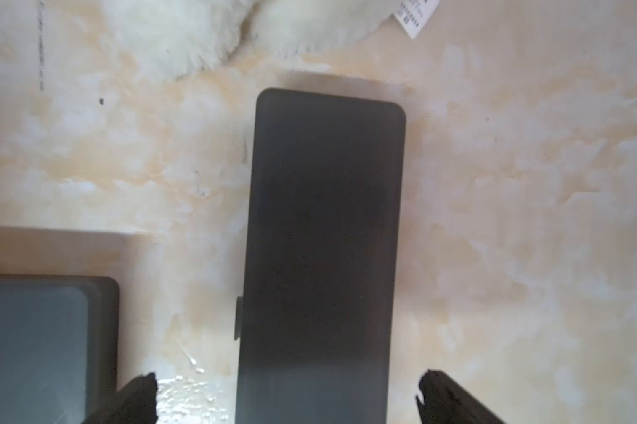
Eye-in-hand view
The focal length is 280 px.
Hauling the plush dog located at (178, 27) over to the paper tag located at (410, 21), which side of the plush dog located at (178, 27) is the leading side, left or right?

right

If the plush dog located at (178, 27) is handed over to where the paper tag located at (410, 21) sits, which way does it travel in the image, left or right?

right

